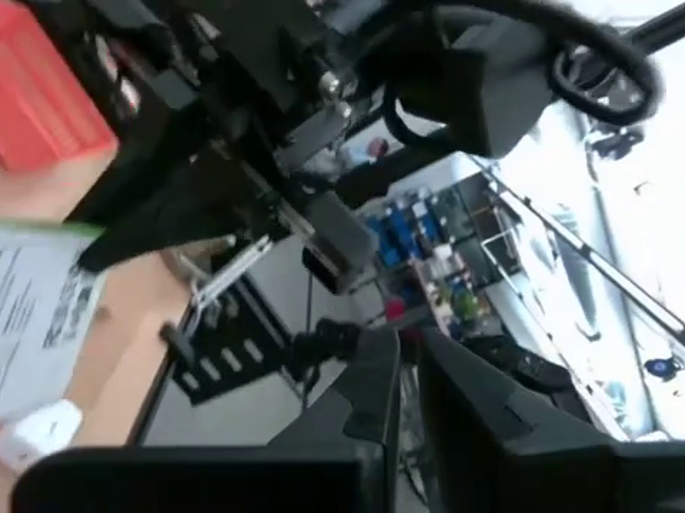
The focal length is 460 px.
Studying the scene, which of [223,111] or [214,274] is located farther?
[214,274]

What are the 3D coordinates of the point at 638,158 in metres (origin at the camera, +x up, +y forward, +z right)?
(0.783, 3.576, 2.368)

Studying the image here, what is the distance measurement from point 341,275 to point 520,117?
110 mm

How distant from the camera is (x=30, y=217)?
0.43m

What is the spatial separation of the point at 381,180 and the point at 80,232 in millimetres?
525

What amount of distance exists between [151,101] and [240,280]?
58.4 cm

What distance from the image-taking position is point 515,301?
4347 millimetres

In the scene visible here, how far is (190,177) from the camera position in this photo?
207mm

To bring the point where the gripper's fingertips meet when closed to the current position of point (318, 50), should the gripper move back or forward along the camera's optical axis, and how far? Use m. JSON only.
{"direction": "forward", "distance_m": 0.060}

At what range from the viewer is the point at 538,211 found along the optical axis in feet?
13.76

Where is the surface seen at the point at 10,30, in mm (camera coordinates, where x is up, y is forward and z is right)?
(243, 508, -355)

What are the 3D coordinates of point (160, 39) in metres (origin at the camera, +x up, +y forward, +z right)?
(0.100, 0.216, -0.084)

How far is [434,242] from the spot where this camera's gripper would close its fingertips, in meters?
4.37

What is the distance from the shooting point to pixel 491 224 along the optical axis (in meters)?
4.34

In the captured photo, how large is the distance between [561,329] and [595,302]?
1.320 feet

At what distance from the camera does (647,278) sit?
3.72 m

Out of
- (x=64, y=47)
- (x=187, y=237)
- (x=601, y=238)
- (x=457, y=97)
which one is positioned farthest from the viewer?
(x=601, y=238)

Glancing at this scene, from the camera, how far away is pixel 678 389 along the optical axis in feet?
12.15

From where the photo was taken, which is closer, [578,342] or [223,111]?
[223,111]

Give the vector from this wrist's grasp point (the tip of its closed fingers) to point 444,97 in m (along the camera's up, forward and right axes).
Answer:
(0.089, 0.091, 0.030)

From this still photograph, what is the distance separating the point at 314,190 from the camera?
20.4 cm

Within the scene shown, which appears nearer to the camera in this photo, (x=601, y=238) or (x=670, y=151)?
(x=670, y=151)

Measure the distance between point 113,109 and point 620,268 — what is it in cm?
413.4

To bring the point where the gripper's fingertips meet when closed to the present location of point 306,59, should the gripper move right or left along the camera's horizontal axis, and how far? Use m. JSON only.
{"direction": "left", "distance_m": 0.028}

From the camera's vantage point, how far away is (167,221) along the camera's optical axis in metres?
0.21

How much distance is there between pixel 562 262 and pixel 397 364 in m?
4.62

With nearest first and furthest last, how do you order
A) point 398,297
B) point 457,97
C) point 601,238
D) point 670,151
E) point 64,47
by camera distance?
point 457,97
point 64,47
point 670,151
point 601,238
point 398,297
